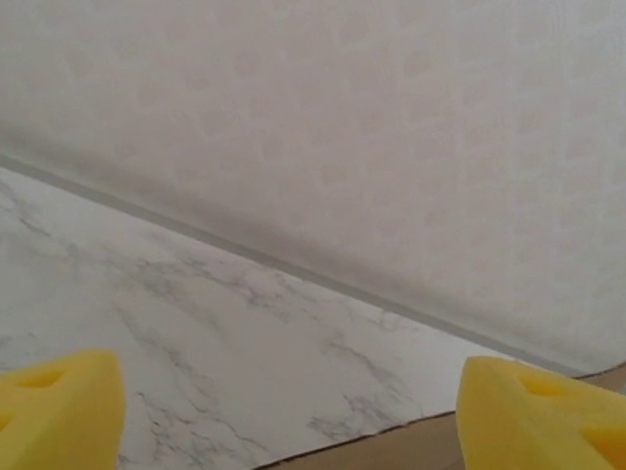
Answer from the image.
point (x=151, y=19) depth estimate (metres): 0.460
range to point (x=609, y=2) (metres): 0.457
estimated 3D distance, point (x=182, y=257) to point (x=350, y=421) (metres): 0.223
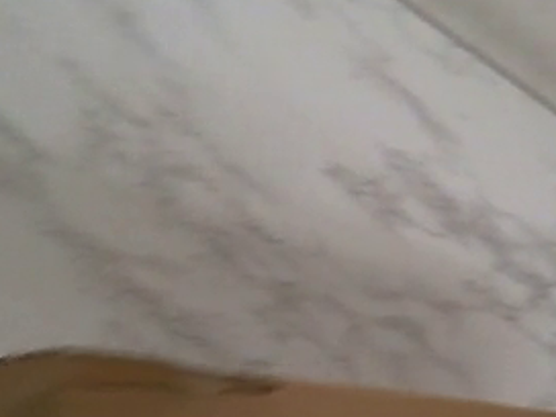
point (x=362, y=360) depth estimate (metres): 0.421
range to point (x=258, y=407) (metres): 0.181
estimated 3D distance, point (x=326, y=311) to point (x=338, y=256) (metres): 0.036
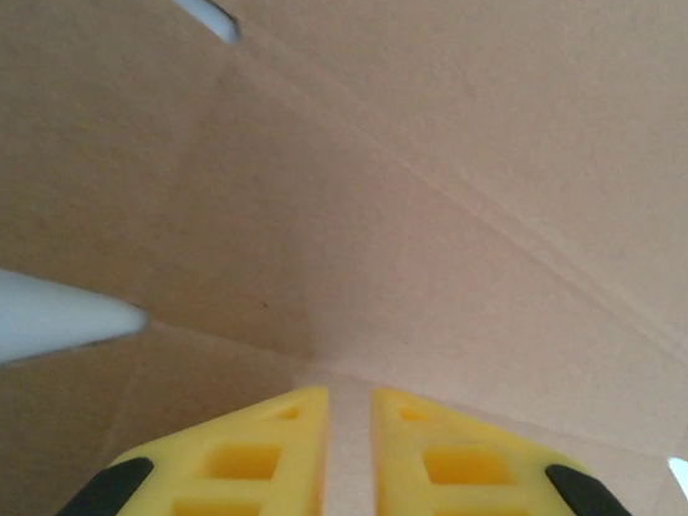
point (x=434, y=199) depth estimate (metres): 0.114
range to point (x=362, y=123) (metres): 0.098
estimated 3D distance, point (x=414, y=153) to point (x=479, y=414) (metres): 0.079
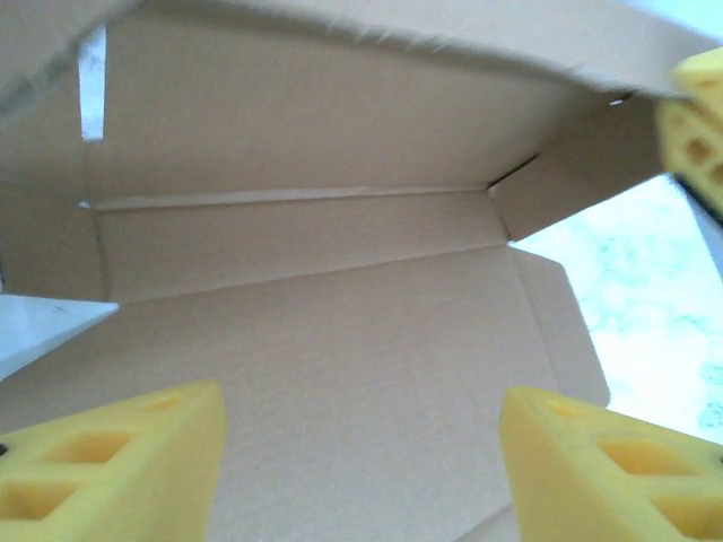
point (x=215, y=295) depth estimate (metres): 0.219
range to point (x=462, y=466) (metres): 0.264
estimated 3D distance, point (x=215, y=295) to point (x=83, y=357) (metres): 0.062
